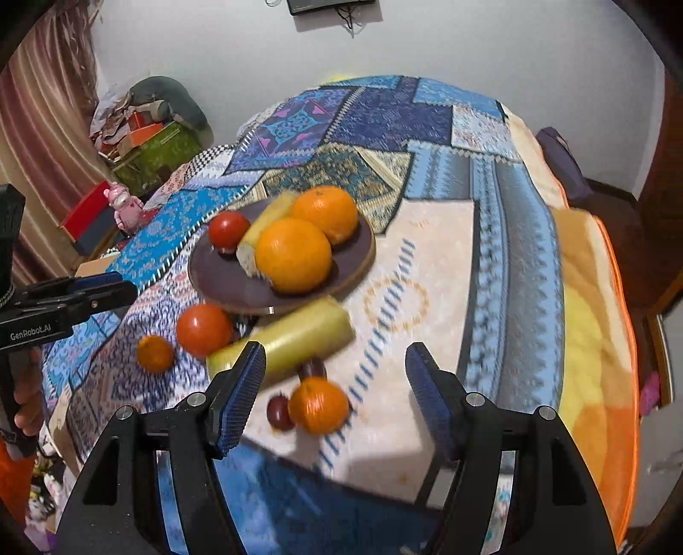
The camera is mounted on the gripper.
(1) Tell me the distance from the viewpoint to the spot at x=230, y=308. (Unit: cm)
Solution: 20.2 cm
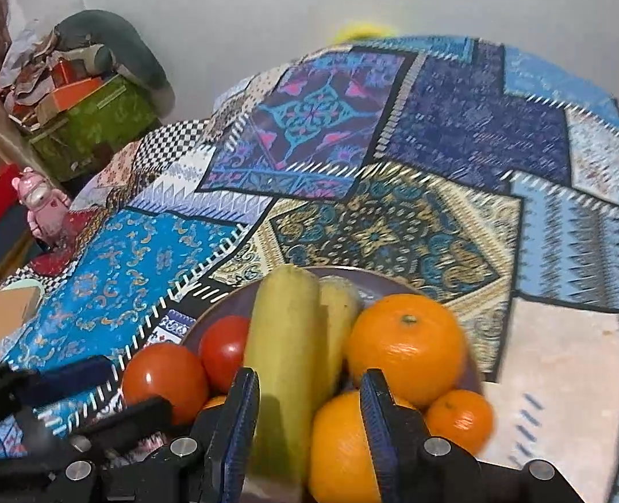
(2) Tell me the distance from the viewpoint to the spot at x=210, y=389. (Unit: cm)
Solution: 17.5 cm
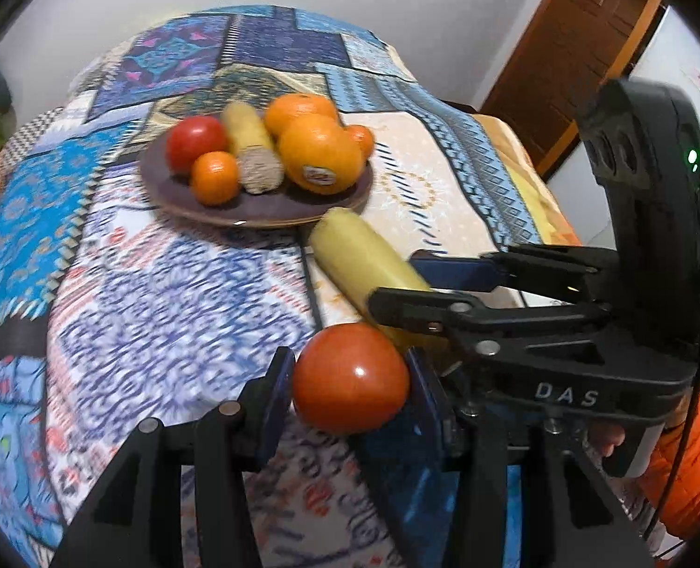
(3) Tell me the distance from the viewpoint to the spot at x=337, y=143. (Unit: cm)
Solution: 16.9 cm
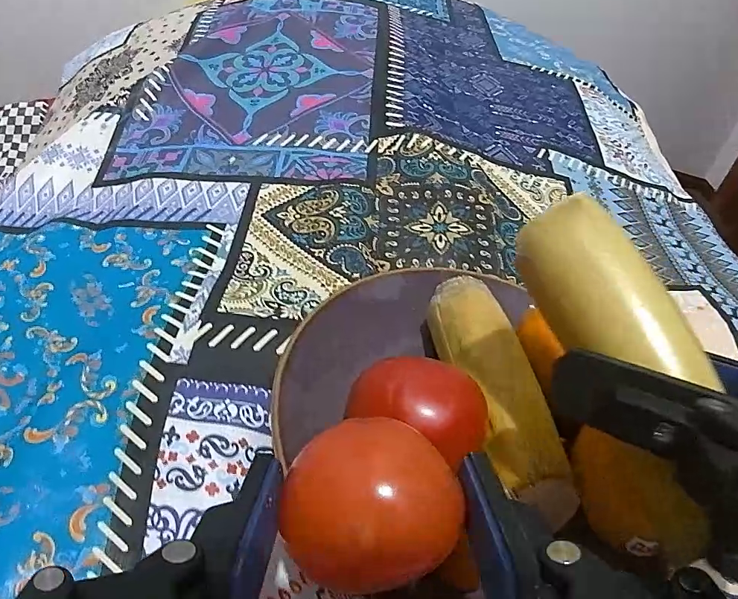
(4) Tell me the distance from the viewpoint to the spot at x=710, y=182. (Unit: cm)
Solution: 176.0 cm
